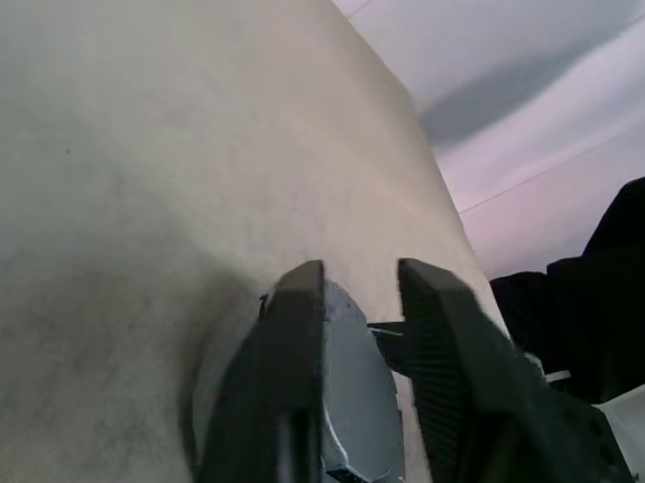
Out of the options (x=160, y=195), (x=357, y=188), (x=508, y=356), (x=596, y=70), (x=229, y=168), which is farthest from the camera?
(x=596, y=70)

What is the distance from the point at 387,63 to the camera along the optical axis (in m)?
0.767

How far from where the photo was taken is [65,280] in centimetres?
12.0

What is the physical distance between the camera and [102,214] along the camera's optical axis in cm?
14.1

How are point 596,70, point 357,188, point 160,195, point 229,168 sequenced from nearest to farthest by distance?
point 160,195
point 229,168
point 357,188
point 596,70

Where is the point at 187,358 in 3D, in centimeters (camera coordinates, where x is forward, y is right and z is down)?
(14.0, -4.3, 3.8)

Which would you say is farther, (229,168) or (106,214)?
(229,168)

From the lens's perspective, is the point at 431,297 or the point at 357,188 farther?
the point at 357,188

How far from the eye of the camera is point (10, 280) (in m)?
0.108

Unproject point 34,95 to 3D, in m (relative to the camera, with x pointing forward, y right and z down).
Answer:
(0.141, -0.097, -0.049)

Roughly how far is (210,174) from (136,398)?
0.111m

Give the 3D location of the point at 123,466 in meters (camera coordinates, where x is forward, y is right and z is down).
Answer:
(0.110, -0.051, 0.058)

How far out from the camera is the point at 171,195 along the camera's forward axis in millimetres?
173

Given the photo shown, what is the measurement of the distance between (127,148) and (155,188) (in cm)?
1.9

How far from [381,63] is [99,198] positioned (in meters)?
0.724

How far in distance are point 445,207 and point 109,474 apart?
2.035 feet

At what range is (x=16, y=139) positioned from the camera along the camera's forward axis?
5.06 inches

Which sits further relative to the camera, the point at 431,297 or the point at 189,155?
the point at 189,155

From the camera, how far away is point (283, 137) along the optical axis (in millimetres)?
282

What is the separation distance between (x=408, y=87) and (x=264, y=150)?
639 millimetres

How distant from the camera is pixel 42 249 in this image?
0.119 metres

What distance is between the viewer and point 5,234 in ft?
0.370

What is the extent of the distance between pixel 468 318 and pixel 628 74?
99.3cm
